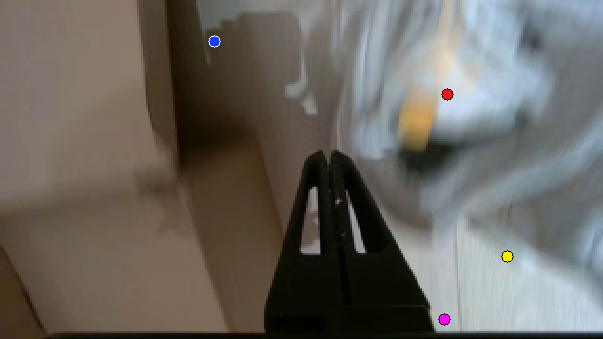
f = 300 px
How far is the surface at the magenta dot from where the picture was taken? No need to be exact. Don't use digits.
Twenty-eight centimetres

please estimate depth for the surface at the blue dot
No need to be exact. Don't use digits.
Twenty-four centimetres

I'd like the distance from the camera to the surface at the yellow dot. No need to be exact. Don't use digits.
Twenty-five centimetres

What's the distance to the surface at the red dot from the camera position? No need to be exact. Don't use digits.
Twenty-two centimetres

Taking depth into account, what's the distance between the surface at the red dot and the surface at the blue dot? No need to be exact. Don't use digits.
Eighteen centimetres

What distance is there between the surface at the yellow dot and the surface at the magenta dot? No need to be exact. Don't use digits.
Eight centimetres

